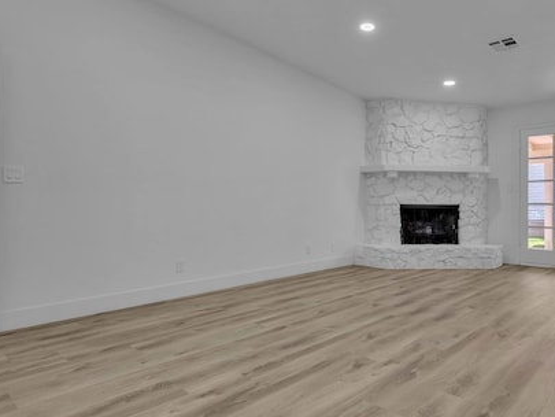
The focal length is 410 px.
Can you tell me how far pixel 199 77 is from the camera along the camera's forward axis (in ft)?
13.9

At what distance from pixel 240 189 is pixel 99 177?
4.90 feet

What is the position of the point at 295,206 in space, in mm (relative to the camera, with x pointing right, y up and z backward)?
(247, 33, -5302)

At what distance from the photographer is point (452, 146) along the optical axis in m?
6.50

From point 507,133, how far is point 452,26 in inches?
133

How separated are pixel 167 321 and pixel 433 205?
4.68 m

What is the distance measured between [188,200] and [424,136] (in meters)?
4.12

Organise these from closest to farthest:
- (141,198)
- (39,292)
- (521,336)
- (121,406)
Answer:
(121,406)
(521,336)
(39,292)
(141,198)

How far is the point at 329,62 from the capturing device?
498 centimetres

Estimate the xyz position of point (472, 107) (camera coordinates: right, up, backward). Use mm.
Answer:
(3237, 1676, -6492)

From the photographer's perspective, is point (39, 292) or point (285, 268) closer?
point (39, 292)

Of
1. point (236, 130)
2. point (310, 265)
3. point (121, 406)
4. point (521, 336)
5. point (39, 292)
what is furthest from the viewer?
point (310, 265)

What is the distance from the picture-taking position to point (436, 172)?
6.35 meters

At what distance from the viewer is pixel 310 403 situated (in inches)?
74.9

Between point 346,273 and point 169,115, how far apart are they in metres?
2.96

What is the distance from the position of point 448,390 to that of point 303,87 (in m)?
4.27

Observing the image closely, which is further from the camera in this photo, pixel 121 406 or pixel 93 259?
pixel 93 259

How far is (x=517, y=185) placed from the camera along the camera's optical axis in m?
6.27

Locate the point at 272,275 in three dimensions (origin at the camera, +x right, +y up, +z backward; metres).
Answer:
(-0.04, -0.78, -4.97)

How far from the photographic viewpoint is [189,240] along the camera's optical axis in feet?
13.7

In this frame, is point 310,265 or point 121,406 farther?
point 310,265

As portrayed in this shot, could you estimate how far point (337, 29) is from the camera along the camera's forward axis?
13.2ft

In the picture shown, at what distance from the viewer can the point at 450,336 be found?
2778mm
